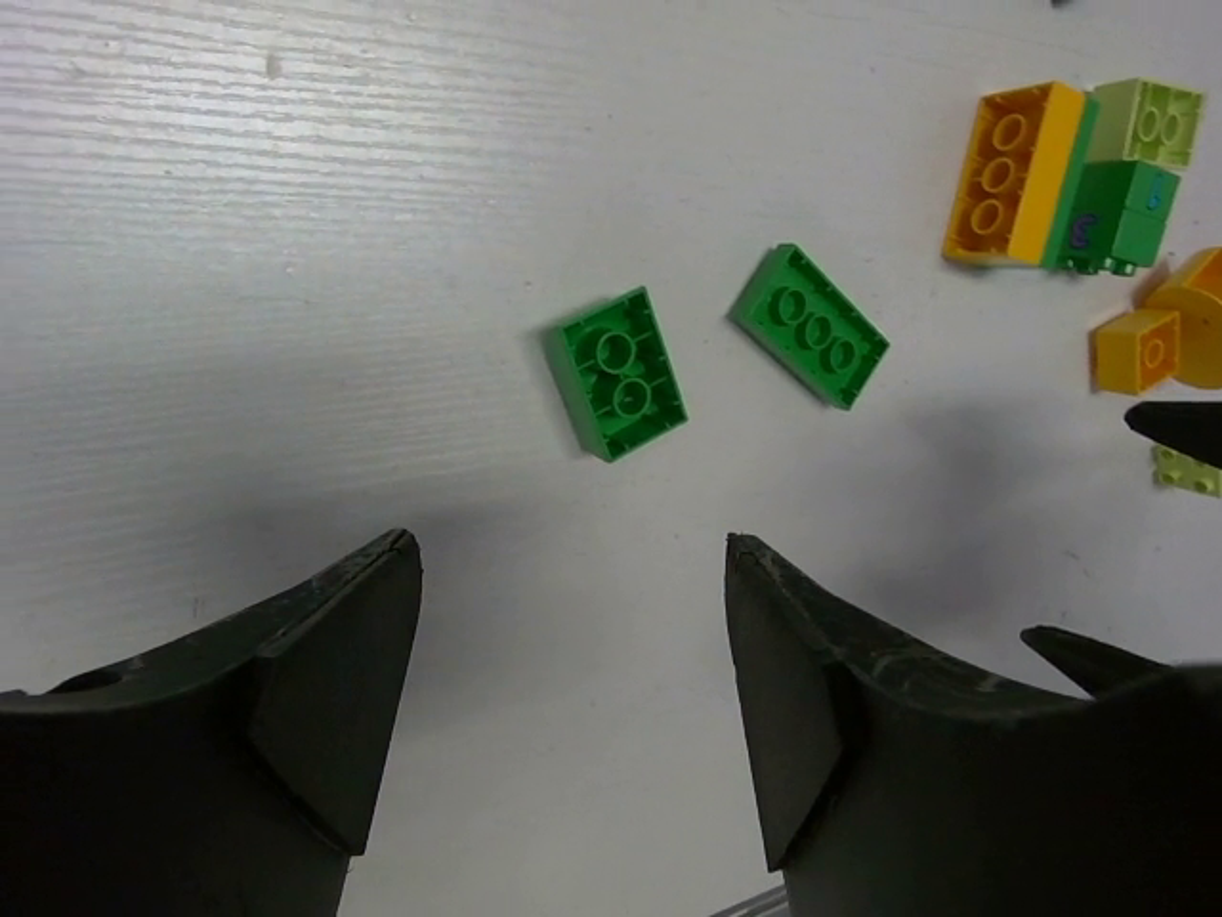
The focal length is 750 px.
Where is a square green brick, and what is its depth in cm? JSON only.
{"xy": [1148, 119], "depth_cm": 31.3}
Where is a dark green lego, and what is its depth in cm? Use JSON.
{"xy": [1127, 199], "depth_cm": 30.6}
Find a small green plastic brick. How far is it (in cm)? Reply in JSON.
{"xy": [795, 314], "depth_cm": 27.8}
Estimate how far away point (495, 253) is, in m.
0.232
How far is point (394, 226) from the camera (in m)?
0.217
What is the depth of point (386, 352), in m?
0.225
